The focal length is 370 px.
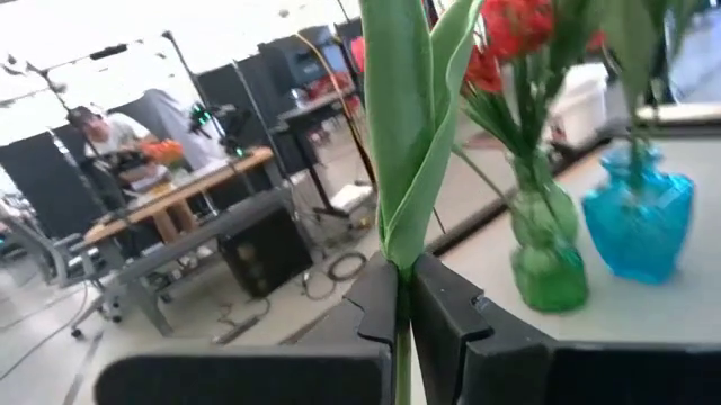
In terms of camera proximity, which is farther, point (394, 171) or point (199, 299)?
point (199, 299)

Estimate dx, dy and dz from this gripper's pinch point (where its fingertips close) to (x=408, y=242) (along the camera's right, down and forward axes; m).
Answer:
(0.002, -0.009, -0.012)

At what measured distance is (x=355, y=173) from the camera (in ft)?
13.25

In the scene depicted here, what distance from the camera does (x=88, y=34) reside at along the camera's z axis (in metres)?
2.96

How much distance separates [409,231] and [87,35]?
391.5 centimetres

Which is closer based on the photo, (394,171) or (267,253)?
(394,171)

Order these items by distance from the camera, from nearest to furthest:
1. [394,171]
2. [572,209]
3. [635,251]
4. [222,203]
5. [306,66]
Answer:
[394,171] → [635,251] → [572,209] → [306,66] → [222,203]

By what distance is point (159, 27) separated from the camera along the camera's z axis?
309.9 centimetres

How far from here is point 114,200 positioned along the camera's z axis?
117.99 inches

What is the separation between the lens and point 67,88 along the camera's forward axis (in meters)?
2.98

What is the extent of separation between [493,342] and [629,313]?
37.5cm

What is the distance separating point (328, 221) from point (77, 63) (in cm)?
245.5

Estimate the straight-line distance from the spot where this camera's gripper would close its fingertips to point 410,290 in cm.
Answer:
1.7

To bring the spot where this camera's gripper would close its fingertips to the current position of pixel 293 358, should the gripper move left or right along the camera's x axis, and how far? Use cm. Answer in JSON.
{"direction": "left", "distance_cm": 1.7}

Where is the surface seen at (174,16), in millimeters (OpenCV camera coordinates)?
(-1637, -1644, 3121)

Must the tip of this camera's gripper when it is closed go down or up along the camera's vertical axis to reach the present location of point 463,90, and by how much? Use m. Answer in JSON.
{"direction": "up", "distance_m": 0.136}

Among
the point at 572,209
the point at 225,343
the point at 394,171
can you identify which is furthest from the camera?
the point at 225,343

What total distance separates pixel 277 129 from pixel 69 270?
2.43 metres

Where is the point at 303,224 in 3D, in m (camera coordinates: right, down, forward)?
(-0.510, 0.155, 3.111)

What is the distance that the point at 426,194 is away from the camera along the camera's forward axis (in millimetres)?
98

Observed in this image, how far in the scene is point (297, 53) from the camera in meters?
2.63

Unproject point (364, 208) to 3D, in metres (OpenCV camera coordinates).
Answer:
(0.008, 0.022, 3.342)

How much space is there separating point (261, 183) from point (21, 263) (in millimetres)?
3569

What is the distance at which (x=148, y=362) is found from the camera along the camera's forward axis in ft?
0.11

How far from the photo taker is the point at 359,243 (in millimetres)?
2897

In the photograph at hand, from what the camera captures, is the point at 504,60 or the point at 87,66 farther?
the point at 87,66

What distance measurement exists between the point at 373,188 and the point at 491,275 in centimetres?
296.6
